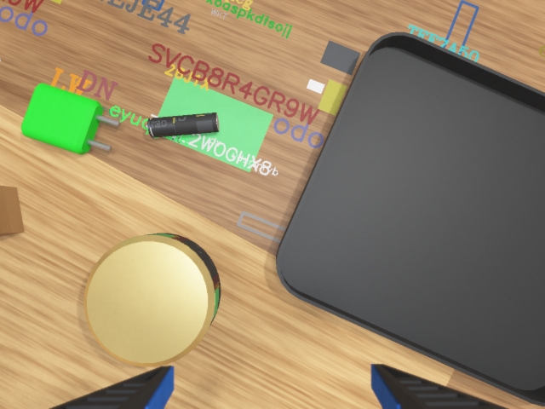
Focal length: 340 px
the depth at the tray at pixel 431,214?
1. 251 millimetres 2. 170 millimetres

1

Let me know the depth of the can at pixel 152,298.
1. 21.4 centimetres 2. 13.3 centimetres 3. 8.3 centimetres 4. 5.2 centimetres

1

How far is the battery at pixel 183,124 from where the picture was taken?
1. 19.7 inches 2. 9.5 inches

2

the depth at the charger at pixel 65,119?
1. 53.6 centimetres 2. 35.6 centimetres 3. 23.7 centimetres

3

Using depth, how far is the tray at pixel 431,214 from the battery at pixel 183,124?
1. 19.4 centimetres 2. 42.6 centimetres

1

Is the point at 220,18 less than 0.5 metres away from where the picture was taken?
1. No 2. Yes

2

